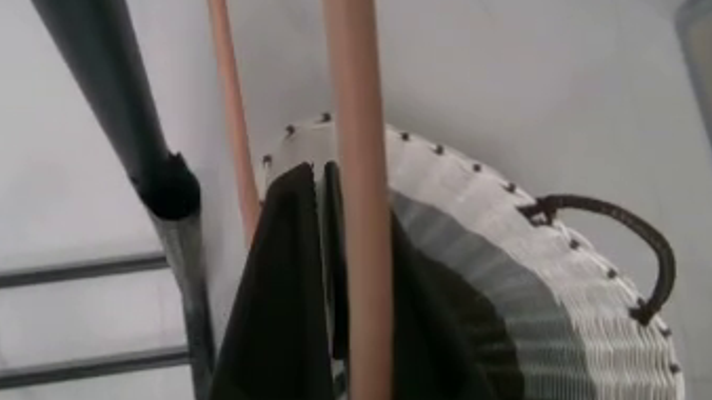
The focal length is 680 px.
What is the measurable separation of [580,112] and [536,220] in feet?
1.972

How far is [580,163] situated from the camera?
45.74 inches

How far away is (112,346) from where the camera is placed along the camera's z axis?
0.948 m

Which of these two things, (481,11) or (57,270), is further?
(481,11)

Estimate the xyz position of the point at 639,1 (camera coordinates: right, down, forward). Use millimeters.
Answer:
(487, -348, 1261)

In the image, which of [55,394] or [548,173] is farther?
[548,173]

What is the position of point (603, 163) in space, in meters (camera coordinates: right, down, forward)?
(0.396, -0.060, 1.170)

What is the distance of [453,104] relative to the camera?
3.742 feet

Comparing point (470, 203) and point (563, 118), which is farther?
point (563, 118)

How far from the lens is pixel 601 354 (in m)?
0.727

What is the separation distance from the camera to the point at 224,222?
101.5 centimetres

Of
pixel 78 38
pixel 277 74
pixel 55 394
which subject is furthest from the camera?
pixel 277 74

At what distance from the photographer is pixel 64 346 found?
36.72 inches

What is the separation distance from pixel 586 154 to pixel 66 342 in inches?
34.16

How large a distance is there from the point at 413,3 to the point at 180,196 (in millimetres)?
959

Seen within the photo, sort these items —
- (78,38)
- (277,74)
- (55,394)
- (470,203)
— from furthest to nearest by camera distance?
(277,74) > (55,394) > (470,203) > (78,38)

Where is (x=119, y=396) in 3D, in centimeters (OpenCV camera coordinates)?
(-34.0, 28.2, 93.6)

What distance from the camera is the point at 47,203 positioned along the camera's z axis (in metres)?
0.969

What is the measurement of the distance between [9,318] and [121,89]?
887 millimetres

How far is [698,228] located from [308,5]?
0.730 meters

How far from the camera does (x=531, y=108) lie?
1.167m

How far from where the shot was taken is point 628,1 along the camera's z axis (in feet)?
4.123

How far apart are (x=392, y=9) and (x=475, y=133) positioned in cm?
24.8
